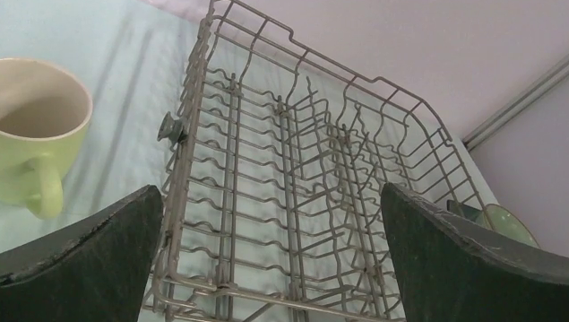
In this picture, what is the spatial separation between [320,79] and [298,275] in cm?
42.9

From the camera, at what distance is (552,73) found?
85.5cm

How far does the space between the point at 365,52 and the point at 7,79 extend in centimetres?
60.9

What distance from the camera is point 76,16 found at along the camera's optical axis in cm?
49.0

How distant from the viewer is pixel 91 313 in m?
0.09

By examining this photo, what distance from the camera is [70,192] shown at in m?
0.34

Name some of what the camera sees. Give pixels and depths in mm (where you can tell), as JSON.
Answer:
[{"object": "rack", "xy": [175, 128], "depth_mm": 344}, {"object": "mug", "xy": [26, 137]}]

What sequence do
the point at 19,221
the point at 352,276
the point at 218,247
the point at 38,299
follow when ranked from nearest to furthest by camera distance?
1. the point at 38,299
2. the point at 19,221
3. the point at 218,247
4. the point at 352,276

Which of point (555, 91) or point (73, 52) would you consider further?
point (555, 91)

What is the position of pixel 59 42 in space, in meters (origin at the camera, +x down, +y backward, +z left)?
(-0.142, -0.447, 0.270)

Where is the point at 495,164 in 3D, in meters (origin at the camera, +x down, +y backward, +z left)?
(0.008, -0.949, -0.514)

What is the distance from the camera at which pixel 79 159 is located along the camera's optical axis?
369 millimetres

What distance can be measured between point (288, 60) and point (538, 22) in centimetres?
49.8

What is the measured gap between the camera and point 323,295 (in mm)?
422

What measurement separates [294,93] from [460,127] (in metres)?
0.52

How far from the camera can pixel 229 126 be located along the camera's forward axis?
505 millimetres

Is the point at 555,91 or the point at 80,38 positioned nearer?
the point at 80,38

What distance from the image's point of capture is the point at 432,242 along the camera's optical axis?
0.10 meters
